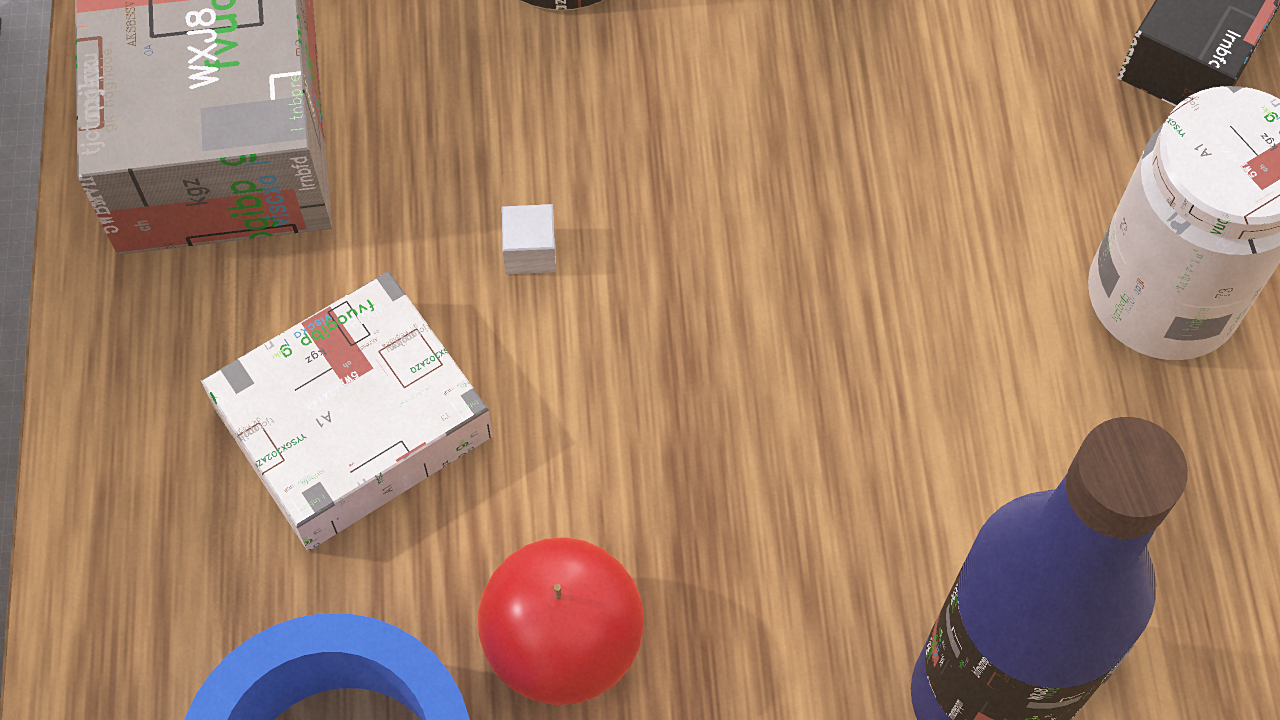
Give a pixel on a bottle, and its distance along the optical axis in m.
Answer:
(1054,585), 0.560 m

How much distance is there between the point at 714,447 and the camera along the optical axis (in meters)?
0.766

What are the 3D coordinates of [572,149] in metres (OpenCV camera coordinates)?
(-0.030, -0.094, 0.828)

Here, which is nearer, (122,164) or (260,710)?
(260,710)

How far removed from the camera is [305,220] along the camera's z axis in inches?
31.47

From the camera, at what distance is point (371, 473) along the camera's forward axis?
728mm

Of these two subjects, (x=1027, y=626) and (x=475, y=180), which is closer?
(x=1027, y=626)

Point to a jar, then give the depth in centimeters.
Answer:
(1194, 227), 69.6 centimeters

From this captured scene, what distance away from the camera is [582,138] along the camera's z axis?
0.831 metres

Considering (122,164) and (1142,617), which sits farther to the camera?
(122,164)

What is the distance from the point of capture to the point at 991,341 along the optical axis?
2.583ft

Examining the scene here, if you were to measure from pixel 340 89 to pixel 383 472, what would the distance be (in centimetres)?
20.4

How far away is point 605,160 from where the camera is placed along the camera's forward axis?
0.826m

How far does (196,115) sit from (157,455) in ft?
0.460

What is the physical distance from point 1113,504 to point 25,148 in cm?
123.5

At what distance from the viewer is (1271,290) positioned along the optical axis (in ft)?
2.620

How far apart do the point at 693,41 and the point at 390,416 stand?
9.41 inches

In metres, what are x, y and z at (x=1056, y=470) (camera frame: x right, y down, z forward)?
(0.171, 0.045, 0.762)

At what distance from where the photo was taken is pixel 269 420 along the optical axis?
0.738 metres
